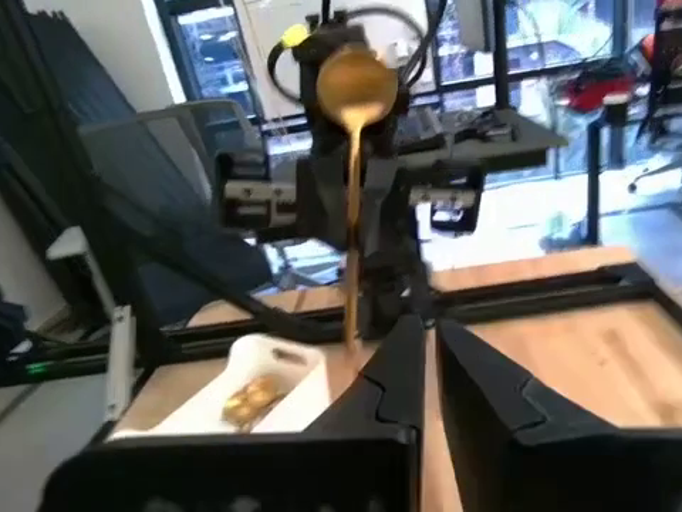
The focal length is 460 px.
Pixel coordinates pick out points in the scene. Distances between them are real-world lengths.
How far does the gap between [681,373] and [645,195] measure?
10.049 feet

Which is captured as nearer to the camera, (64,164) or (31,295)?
(64,164)

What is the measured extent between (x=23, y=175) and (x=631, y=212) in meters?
3.509

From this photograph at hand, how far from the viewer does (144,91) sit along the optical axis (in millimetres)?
3191

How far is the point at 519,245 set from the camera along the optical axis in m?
2.624

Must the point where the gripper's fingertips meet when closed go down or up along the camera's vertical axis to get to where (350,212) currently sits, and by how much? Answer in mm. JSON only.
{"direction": "up", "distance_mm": 44}

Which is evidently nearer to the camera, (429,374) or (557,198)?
(429,374)

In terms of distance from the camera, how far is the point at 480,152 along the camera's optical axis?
961 millimetres

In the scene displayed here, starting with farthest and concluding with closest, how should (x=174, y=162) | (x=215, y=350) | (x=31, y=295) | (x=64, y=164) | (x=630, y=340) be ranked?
(x=31, y=295) > (x=174, y=162) > (x=215, y=350) > (x=64, y=164) > (x=630, y=340)

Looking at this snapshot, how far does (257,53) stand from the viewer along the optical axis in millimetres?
2996

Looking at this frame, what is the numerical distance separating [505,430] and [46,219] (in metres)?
3.062

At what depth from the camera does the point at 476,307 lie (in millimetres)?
662

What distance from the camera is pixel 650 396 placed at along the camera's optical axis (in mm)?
454

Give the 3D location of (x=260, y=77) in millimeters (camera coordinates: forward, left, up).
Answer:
(3058, 510, 1157)

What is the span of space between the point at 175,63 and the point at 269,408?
3304mm

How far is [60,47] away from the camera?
2780 mm

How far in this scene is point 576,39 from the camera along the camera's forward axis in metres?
3.095

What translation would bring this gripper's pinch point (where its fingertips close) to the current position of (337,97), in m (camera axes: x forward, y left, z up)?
(0.135, 0.025, 0.101)

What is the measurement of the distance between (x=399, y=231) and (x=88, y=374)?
648 millimetres

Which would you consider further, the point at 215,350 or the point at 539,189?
the point at 539,189

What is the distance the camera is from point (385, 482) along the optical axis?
3.5 cm

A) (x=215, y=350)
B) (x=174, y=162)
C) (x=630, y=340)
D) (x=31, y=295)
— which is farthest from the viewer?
(x=31, y=295)

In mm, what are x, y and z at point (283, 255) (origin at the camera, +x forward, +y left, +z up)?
(2446, 289, 4)

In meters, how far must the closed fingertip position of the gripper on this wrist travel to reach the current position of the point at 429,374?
0.475

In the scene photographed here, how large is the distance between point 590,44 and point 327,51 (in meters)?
3.541

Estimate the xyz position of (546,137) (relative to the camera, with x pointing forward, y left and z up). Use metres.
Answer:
(0.983, -0.460, 0.266)

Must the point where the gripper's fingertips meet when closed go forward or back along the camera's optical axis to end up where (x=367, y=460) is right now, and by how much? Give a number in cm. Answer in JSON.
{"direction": "back", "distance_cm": 7.3}
